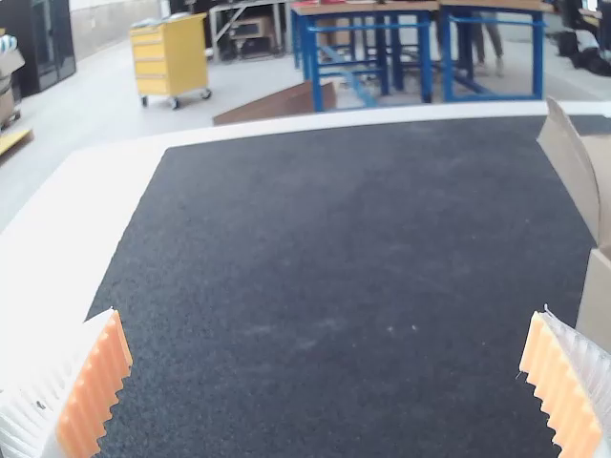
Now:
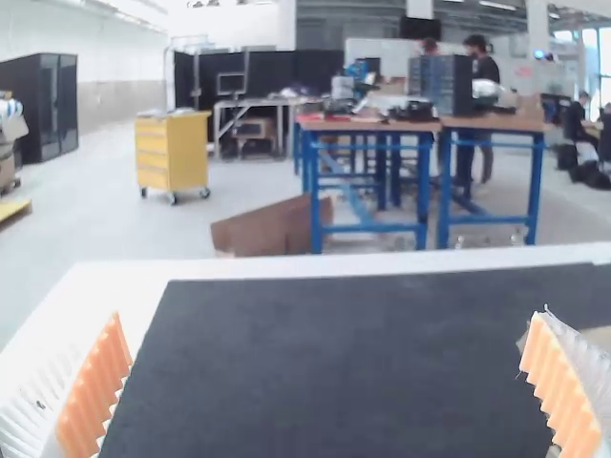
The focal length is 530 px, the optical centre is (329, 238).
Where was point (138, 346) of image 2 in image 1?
[134, 209]
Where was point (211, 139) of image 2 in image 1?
[209, 44]
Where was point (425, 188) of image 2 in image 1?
[427, 68]
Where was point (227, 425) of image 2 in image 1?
[227, 268]
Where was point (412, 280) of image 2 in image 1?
[420, 126]
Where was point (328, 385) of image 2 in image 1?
[337, 220]
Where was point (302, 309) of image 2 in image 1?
[305, 156]
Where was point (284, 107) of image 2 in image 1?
[281, 4]
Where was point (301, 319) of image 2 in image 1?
[305, 165]
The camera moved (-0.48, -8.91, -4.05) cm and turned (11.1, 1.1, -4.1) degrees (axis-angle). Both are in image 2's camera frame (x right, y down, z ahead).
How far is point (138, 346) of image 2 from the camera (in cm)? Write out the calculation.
Same point in image 1: (134, 209)
Lens distortion: too large to triangulate
Estimated depth ~ 73.8 cm
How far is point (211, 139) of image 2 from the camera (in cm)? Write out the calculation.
Same point in image 1: (209, 44)
Lens distortion: too large to triangulate
Estimated depth ~ 719.1 cm
